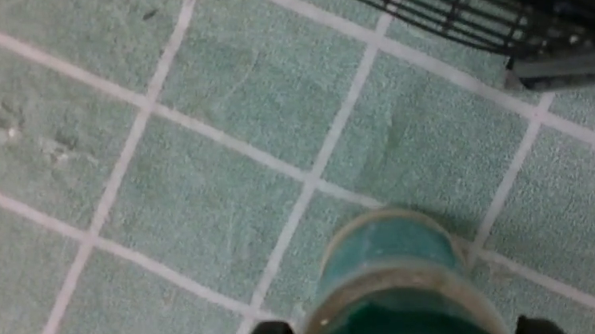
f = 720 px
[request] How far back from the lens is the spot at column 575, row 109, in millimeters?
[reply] 191 millimeters
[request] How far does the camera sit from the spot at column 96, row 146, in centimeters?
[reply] 20.5 centimeters
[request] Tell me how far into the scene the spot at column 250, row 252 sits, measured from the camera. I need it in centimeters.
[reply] 20.2 centimeters
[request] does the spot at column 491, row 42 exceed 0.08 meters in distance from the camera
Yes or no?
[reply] yes
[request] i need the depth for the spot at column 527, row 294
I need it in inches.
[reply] 7.7 inches
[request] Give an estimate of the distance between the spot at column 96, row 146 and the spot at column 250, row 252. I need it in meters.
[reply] 0.050 meters
